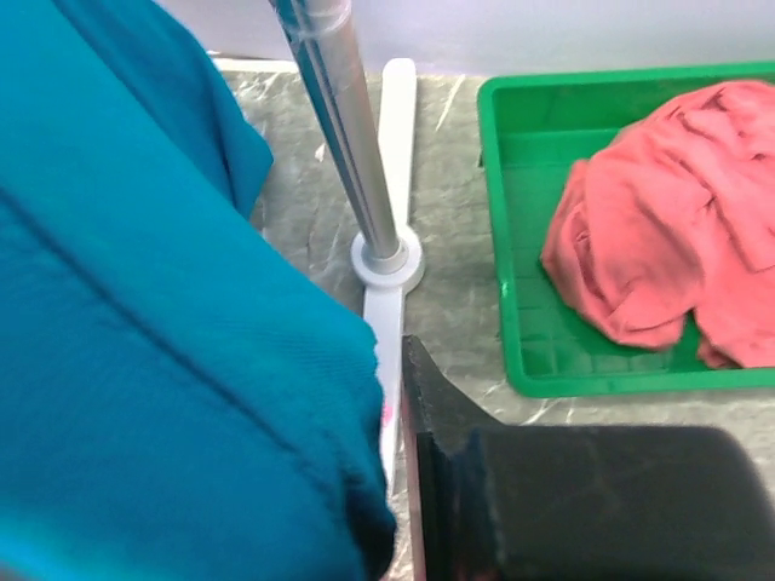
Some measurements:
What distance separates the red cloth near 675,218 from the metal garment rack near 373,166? Roughly 0.230 m in a straight line.
